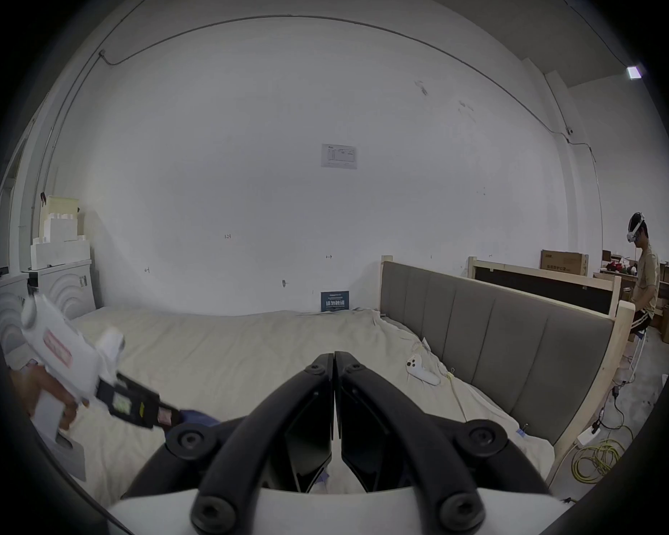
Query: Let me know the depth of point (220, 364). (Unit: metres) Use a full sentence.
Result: The depth of point (220, 364) is 0.586 m.
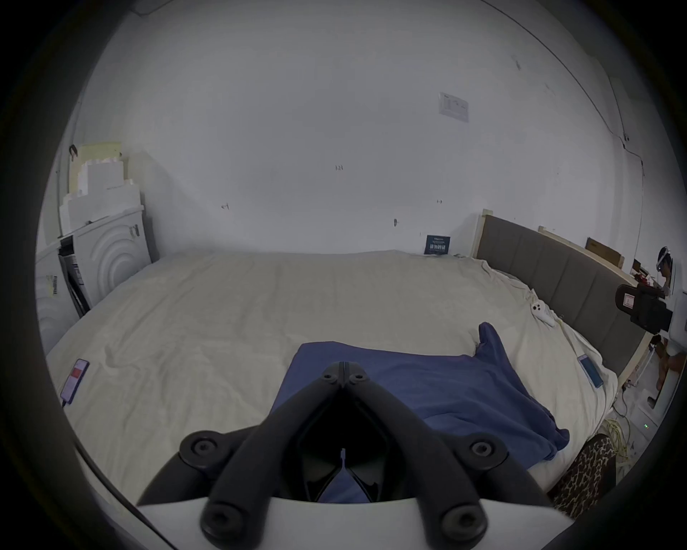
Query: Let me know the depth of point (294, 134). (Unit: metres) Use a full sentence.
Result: The depth of point (294, 134) is 0.854 m.
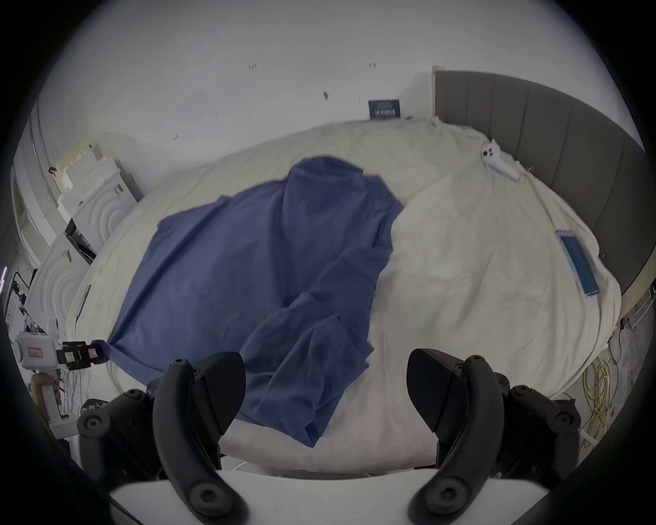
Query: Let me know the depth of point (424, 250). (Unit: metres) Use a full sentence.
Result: The depth of point (424, 250) is 0.244 m.
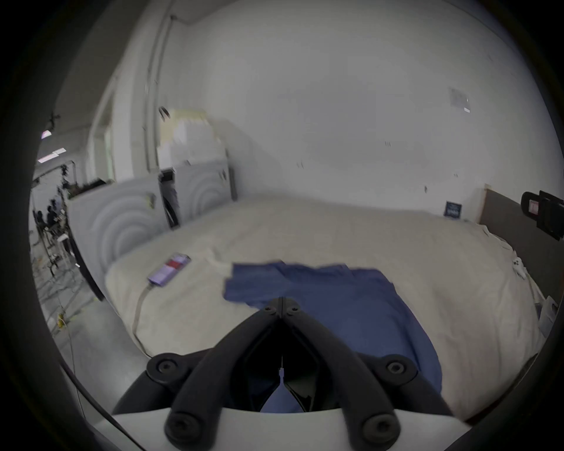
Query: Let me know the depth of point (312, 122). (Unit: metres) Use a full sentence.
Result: The depth of point (312, 122) is 1.035 m.
